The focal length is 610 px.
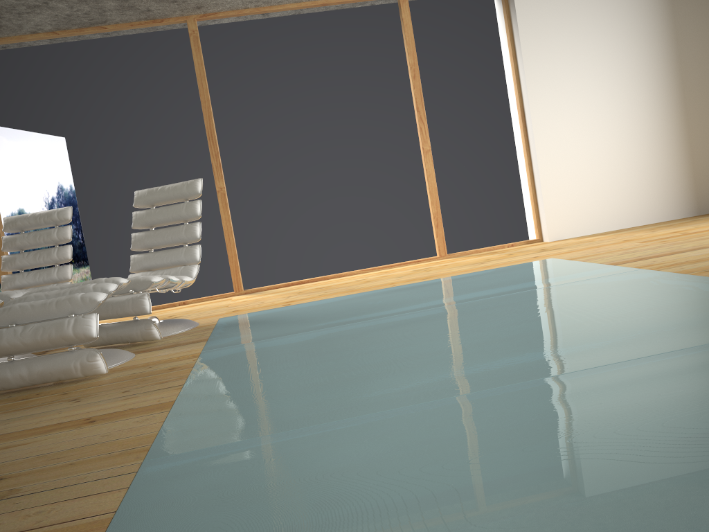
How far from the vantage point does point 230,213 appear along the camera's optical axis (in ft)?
17.7

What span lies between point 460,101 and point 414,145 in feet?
1.97

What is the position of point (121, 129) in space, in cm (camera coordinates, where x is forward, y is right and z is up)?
(524, -199, 101)

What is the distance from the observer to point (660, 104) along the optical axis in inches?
227

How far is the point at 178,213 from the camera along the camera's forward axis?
4.20 metres

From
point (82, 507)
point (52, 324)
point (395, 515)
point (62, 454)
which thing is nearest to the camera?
point (395, 515)

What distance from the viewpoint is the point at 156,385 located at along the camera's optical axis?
8.25 ft

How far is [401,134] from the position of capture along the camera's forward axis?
558cm

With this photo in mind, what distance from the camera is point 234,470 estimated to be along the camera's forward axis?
4.91ft

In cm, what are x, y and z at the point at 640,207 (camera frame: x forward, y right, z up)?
(576, 268, 38)

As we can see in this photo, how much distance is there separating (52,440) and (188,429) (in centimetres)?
49

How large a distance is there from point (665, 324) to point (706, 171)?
4417mm

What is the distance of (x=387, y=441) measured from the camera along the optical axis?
1.52 meters

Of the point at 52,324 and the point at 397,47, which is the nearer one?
the point at 52,324

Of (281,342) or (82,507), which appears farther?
(281,342)

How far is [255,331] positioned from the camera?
135 inches

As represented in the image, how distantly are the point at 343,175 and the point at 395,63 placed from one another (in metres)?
1.12

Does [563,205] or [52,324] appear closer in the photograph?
[52,324]

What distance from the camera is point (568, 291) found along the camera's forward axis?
3.08m

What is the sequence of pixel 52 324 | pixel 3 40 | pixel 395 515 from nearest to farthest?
1. pixel 395 515
2. pixel 52 324
3. pixel 3 40

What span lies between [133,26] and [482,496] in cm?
514

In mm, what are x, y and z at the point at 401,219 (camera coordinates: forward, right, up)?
(5607, 427, 252)

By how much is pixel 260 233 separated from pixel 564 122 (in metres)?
2.95
